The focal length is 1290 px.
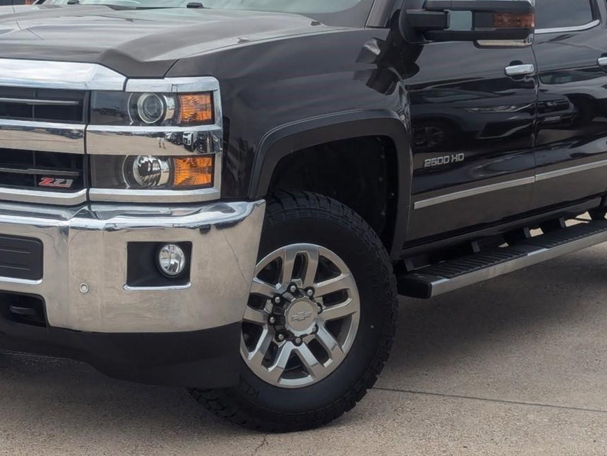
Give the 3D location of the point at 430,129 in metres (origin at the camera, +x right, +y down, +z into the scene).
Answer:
(0.49, -0.38, 5.01)

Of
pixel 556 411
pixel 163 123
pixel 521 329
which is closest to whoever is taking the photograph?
pixel 163 123

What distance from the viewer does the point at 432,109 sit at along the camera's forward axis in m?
5.00

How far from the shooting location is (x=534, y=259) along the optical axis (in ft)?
19.0

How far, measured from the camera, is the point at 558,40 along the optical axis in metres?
5.93

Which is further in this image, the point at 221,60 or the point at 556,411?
the point at 556,411

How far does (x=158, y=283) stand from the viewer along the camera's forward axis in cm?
398

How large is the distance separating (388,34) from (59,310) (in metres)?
1.70

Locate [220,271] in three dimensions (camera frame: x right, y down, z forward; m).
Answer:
(-0.26, 0.14, 4.03)

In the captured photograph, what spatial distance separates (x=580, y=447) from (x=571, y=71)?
209 centimetres

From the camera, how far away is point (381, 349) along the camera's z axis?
469cm

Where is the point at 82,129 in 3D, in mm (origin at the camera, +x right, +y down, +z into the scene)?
(-677, -302, 3910)

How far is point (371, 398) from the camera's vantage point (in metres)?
5.03

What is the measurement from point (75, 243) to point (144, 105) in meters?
0.47

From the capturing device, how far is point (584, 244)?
20.7ft

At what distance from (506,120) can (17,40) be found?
7.27 ft

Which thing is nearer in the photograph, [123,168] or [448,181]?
[123,168]

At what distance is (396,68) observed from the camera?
15.8ft

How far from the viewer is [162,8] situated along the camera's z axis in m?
5.14

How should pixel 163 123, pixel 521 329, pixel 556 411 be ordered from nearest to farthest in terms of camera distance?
1. pixel 163 123
2. pixel 556 411
3. pixel 521 329

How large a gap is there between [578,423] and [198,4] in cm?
218

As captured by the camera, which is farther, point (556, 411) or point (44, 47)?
point (556, 411)

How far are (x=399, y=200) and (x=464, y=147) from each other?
500mm
